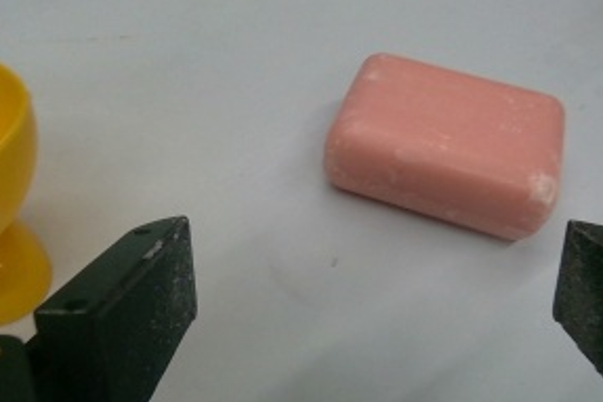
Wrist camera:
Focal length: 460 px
Question: Estimate the bar at x=446, y=142's real width, not how big it looks in the image. (Unit: centimeters) Tell me briefly. If something is missing from the image, reply None.
Answer: Close to 7.4 cm.

